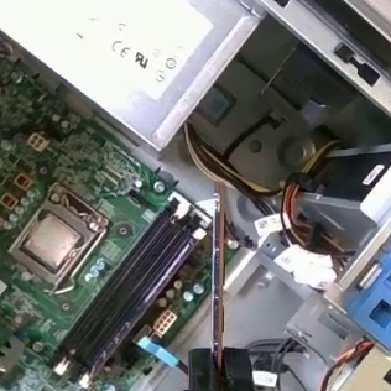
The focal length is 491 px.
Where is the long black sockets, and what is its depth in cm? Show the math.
Pixel: (134, 290)
Edges: (77, 362), (189, 215)
Apparent size = sqrt((189 - 77)**2 + (362 - 215)**2) = 185 px
True size ~ 14.3 cm
Distance from the camera = focal length * true size / apparent size = 491 * 14.3 / 185 = 38.0 cm
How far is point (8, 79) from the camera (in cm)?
35.6
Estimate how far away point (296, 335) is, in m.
0.347
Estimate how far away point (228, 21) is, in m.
0.223
